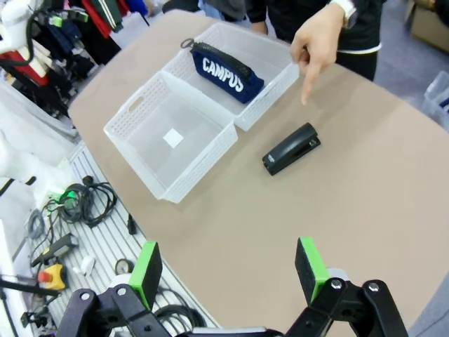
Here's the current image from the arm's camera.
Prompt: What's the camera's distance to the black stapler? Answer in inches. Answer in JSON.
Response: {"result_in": 17.5}

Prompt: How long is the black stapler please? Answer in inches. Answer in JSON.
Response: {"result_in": 4.6}

